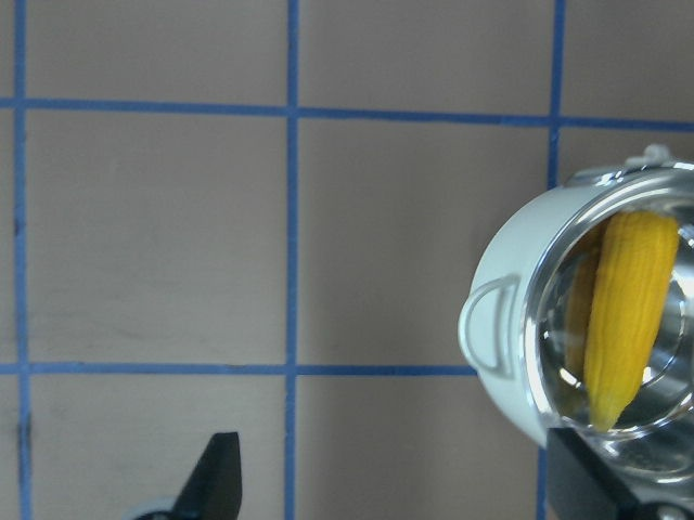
### Along its longest axis, how long is the corn located at <640, 241>?
[a] 0.178 metres
[b] 0.120 metres
[a] 0.178 metres

### Next, the distance between the corn located at <640, 241> and the pot located at <512, 335>.
[a] 0.065 metres
[b] 0.136 metres
[b] 0.136 metres

